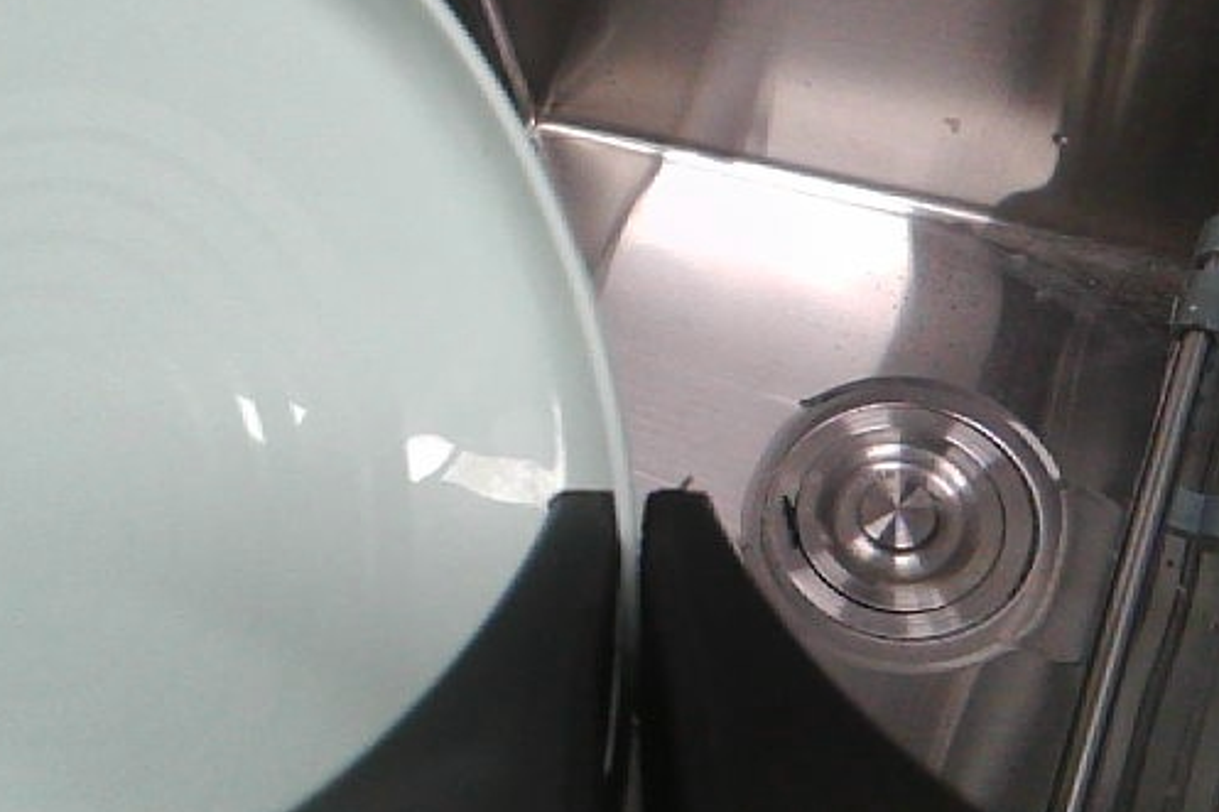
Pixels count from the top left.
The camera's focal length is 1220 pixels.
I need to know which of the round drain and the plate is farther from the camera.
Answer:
the round drain
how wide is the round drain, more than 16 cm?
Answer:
no
